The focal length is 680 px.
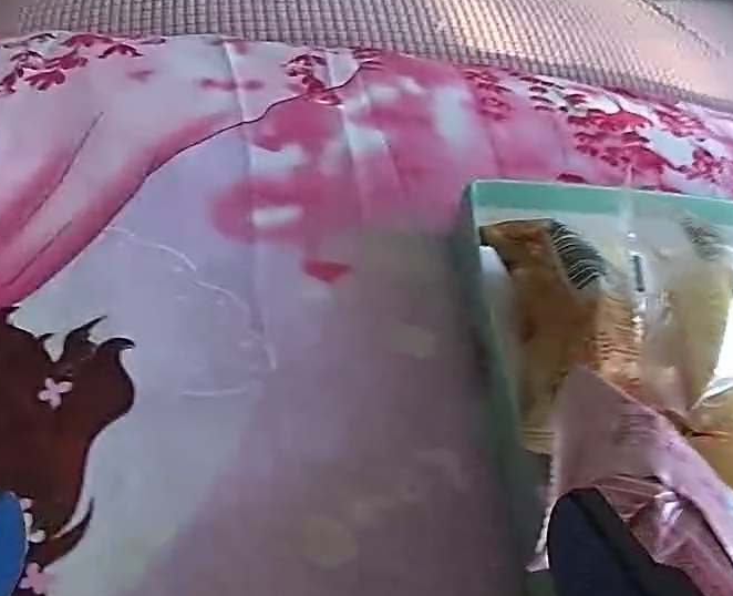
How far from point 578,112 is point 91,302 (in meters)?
0.27

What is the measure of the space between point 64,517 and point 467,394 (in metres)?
0.14

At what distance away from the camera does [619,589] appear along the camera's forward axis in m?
0.09

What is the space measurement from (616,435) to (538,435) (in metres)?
0.04

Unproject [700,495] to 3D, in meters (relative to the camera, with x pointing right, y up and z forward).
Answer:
(0.079, -0.045, 0.141)

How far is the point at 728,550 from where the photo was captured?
138 millimetres

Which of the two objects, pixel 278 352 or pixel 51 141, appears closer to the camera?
pixel 278 352

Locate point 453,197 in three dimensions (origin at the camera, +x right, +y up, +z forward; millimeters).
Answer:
(39, 44, 296)

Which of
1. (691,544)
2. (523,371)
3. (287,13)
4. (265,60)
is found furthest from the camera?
(287,13)

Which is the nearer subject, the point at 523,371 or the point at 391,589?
the point at 391,589

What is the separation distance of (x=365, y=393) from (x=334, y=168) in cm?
11.3

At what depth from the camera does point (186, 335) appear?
22.9 cm

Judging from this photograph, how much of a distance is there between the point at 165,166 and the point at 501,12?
0.897ft

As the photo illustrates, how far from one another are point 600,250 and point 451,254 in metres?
0.07

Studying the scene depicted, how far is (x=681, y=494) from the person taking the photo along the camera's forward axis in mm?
139

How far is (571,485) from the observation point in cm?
14.9

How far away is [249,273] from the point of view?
0.25 m

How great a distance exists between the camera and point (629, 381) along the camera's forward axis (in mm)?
189

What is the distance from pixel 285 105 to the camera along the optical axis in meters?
0.32

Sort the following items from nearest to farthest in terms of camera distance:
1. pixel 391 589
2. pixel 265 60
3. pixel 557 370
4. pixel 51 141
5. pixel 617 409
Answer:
1. pixel 617 409
2. pixel 391 589
3. pixel 557 370
4. pixel 51 141
5. pixel 265 60

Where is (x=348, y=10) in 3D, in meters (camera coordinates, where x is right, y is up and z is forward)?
(-0.008, 0.185, 0.412)

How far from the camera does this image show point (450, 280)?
26.5 cm

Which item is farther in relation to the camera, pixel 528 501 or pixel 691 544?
pixel 528 501
